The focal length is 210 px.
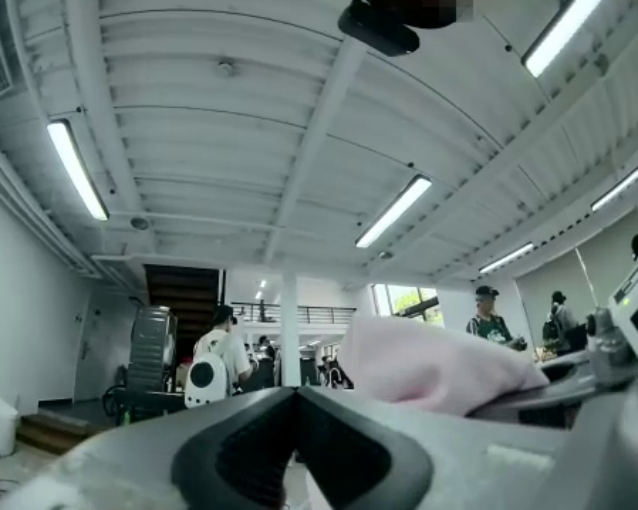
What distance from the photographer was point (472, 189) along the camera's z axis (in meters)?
2.138

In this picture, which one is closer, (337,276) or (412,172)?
(412,172)

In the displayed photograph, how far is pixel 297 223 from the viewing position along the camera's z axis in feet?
8.751

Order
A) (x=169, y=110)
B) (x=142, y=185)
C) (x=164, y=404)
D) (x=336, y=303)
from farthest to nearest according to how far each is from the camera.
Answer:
(x=336, y=303), (x=142, y=185), (x=164, y=404), (x=169, y=110)

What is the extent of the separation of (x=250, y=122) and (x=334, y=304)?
454.8 cm

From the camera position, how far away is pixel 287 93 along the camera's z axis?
4.400 ft

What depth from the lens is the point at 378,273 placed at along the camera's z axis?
12.876 feet

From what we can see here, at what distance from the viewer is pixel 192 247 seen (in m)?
2.683

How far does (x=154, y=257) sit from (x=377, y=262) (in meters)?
3.437

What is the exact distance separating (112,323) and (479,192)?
617.7 centimetres

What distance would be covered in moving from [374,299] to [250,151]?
494.2 cm

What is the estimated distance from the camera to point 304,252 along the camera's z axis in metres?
3.303

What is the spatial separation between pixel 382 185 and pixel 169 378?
10.504 feet

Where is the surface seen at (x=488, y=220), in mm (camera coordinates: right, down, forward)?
(2577, -562, 2900)

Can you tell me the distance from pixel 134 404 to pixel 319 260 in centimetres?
311.3

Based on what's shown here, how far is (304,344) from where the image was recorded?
5315 millimetres

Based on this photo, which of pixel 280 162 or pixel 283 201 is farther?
pixel 283 201

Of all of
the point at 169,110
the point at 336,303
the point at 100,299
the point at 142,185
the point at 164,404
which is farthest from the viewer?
the point at 336,303

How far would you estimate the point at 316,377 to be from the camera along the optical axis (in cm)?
279.8

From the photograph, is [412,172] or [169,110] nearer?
[169,110]

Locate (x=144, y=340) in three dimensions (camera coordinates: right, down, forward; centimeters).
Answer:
(-224.7, 107.6, 209.4)

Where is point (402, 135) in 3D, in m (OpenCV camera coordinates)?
(0.734, -1.032, 1.725)

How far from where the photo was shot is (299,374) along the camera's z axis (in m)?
2.512
